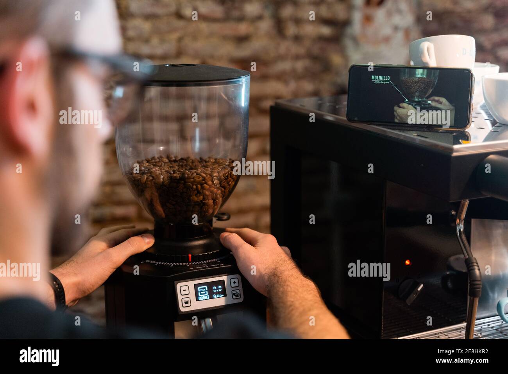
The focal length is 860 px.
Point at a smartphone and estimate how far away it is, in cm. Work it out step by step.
Pixel: (410, 96)
Edges: (348, 92), (471, 98)
Apparent span = √((471 − 348)² + (98 − 92)²) = 123 px
Real span ≈ 16.1 cm
Distance = focal length × real span ÷ apparent span = 860 × 16.1 ÷ 123 = 112.6 cm
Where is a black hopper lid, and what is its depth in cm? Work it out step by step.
Pixel: (194, 74)
Edges: (147, 79), (249, 74)
Apparent span = √((249 − 147)² + (79 − 74)²) = 102 px
Real span ≈ 13.6 cm
Distance = focal length × real span ÷ apparent span = 860 × 13.6 ÷ 102 = 114.7 cm
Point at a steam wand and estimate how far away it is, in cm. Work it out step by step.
Pixel: (470, 272)
Edges: (462, 200), (472, 337)
Apparent span = √((472 − 462)² + (337 − 200)²) = 137 px
Real span ≈ 17.4 cm
Distance = focal length × real span ÷ apparent span = 860 × 17.4 ÷ 137 = 109.2 cm
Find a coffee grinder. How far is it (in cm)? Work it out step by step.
Pixel: (182, 200)
Edges: (176, 337), (190, 64)
Apparent span = √((190 − 176)² + (337 − 64)²) = 273 px
Real span ≈ 37.3 cm
Distance = focal length × real span ÷ apparent span = 860 × 37.3 ÷ 273 = 117.5 cm
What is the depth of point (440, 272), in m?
1.16
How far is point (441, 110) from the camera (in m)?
1.11
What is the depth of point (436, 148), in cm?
104.5
